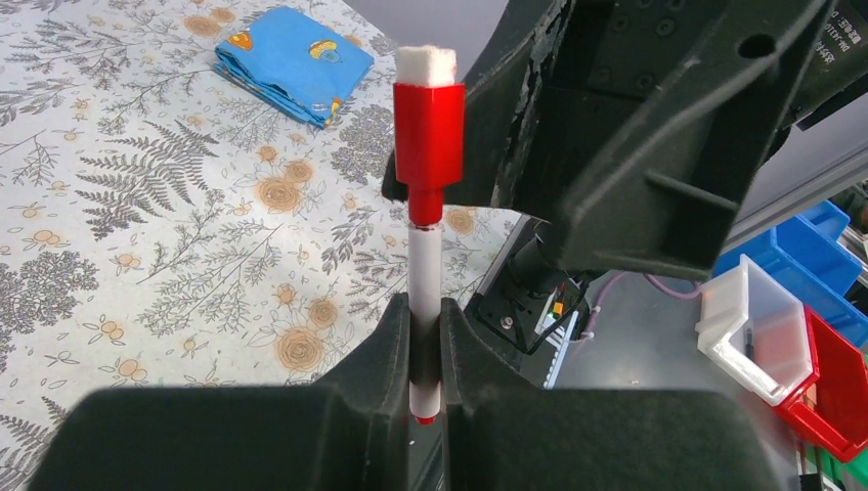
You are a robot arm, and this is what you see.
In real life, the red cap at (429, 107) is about 3.2 centimeters long.
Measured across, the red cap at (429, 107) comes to 1.6 centimeters.
